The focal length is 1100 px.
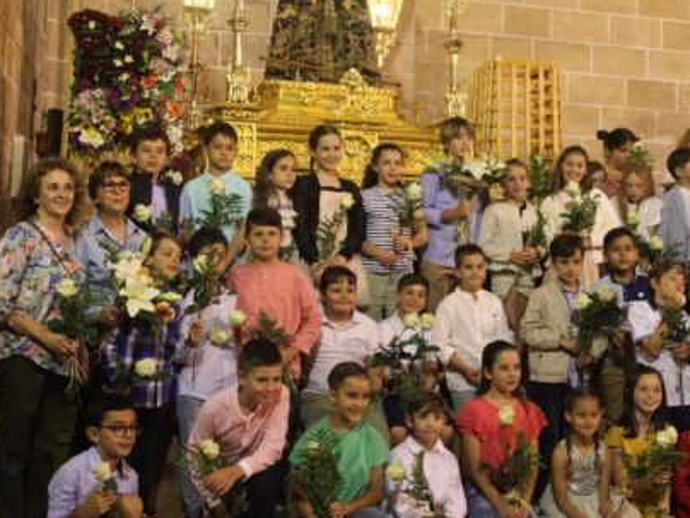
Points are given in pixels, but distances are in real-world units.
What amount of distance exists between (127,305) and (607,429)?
2.46 m

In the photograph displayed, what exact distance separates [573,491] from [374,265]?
1.81 metres

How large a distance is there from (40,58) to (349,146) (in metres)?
2.89

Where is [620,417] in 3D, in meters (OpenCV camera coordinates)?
(1.43, 0.82, 5.66)

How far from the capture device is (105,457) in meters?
4.44

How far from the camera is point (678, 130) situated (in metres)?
11.6

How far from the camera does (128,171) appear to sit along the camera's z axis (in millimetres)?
6203

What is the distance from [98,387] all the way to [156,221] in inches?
47.0

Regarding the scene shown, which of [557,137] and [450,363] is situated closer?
[450,363]

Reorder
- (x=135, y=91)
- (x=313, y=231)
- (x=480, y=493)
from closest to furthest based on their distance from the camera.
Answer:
1. (x=480, y=493)
2. (x=313, y=231)
3. (x=135, y=91)

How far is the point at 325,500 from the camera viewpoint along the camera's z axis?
465cm

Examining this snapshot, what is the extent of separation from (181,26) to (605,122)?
4464mm

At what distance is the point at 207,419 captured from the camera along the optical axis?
478 cm

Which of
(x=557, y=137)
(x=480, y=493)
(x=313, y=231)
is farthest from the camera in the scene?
(x=557, y=137)

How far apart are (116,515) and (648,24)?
29.7ft

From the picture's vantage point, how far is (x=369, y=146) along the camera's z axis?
835cm

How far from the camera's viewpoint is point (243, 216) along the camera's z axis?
6.18 meters

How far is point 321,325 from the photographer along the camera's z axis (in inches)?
217

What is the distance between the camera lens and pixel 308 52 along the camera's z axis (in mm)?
8792

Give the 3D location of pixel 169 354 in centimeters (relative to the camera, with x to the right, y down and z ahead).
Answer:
(-82, 45, 533)

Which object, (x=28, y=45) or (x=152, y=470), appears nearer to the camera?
(x=152, y=470)

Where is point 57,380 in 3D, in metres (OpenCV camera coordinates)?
(-1.30, 0.55, 5.17)

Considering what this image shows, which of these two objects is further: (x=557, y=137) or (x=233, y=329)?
(x=557, y=137)
